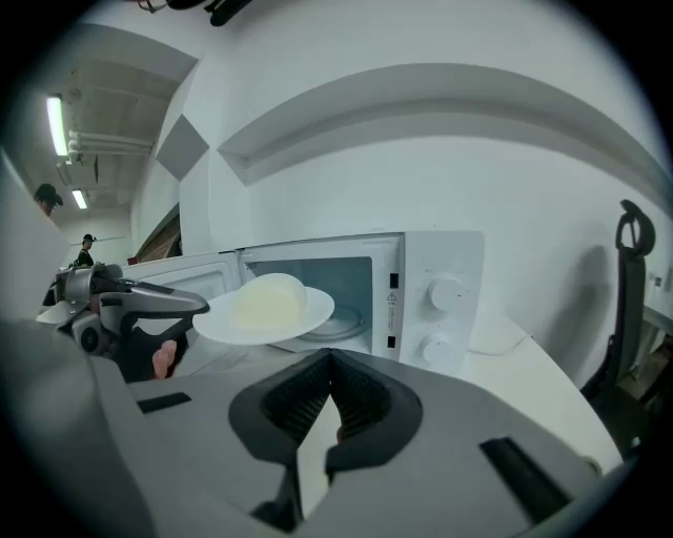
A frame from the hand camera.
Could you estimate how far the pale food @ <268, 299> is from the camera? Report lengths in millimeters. 154mm.
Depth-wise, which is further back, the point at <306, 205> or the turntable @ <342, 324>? The point at <306, 205> lies farther out.
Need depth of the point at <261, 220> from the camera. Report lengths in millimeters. The camera is 637mm from the point at <261, 220>.
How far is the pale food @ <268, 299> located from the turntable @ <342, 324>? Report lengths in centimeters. approx 23.6cm
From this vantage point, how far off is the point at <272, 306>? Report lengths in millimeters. 152mm from the camera.
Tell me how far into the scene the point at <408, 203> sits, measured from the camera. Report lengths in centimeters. The depth is 41.8cm.
